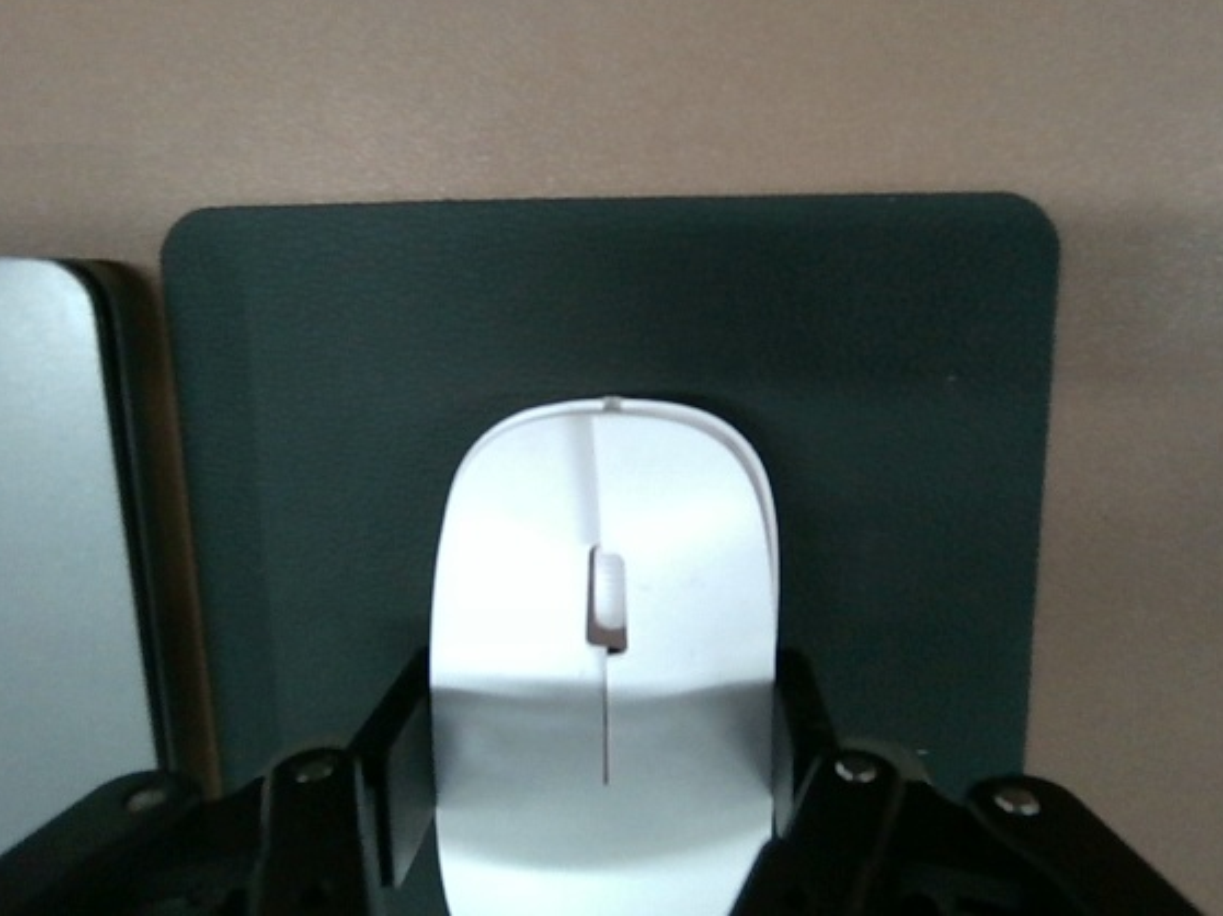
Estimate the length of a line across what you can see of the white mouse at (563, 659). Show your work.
Physical span ~ 5.6 cm
Opposite edges: (431, 664), (777, 652)
Span in the image = sqrt((777 - 431)**2 + (664 - 652)**2) = 346 px
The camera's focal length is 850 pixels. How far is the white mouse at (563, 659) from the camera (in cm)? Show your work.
Depth = focal length * physical span / span in the image = 850 * 5.6 / 346 = 13.8 cm
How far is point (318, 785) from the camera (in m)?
0.111
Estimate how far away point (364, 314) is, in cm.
15.5
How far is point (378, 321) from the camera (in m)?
0.155
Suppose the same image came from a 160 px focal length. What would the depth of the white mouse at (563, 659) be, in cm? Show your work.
Depth = focal length * physical span / span in the image = 160 * 5.6 / 346 = 2.6 cm
